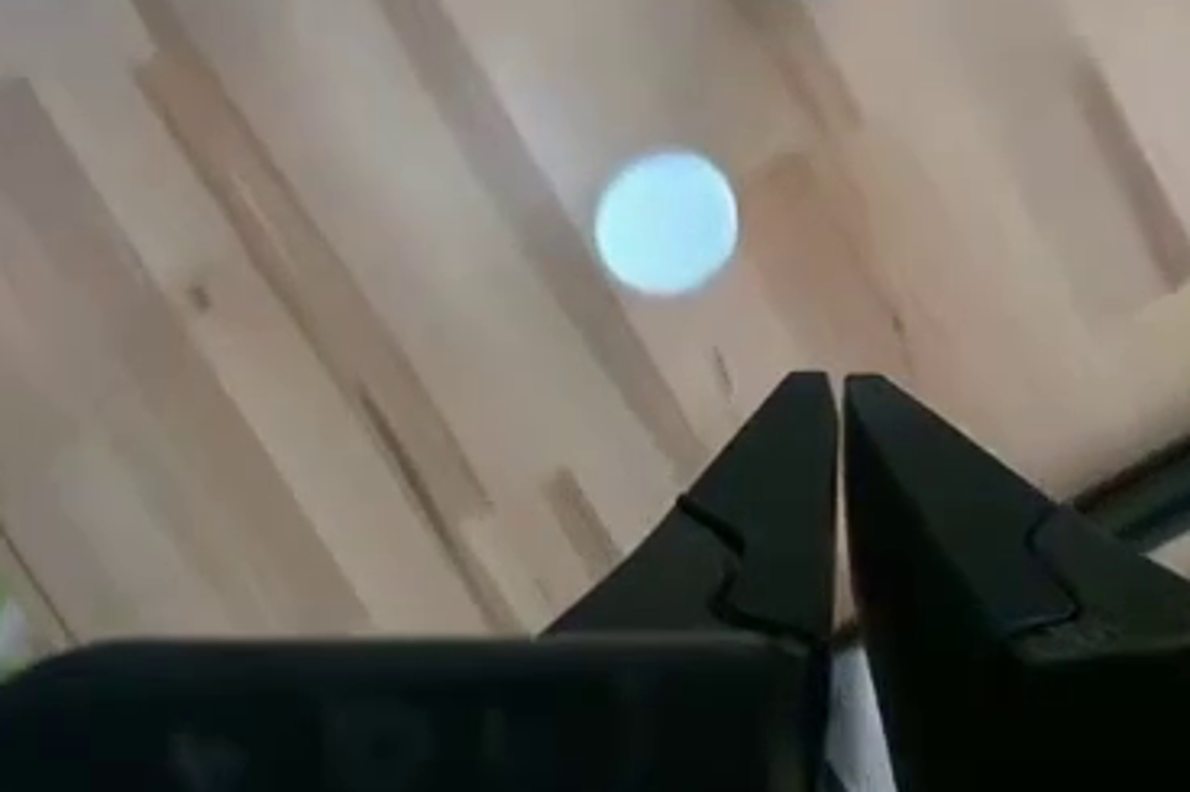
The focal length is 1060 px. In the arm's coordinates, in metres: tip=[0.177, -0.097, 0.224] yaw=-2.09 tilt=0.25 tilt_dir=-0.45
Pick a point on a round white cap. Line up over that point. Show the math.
Round white cap: at (667, 227)
Spot straight below the gripper: (799, 228)
Offset right in the image ≈ -0.037 m
Offset up in the image ≈ 0.006 m
Image right, in the arm's axes = (cos(yaw), sin(yaw)) = (cos(-2.09), sin(-2.09)) = (-0.496, -0.868)
Image up, in the arm's axes = (-sin(yaw), cos(yaw)) = (0.868, -0.496)
Move = offset right * image right + offset up * image up = -0.037 * (-0.496, -0.868) + 0.006 * (0.868, -0.496) = (0.024, 0.029) m
Target = tip + move = (0.177, -0.097) + (0.024, 0.029) = (0.201, -0.068) m
Distance to move = sqrt(0.024^2 + 0.029^2) = 0.038 m
Lined up before moving (within 0.02 m)? 0.038 >= 0.02, so no
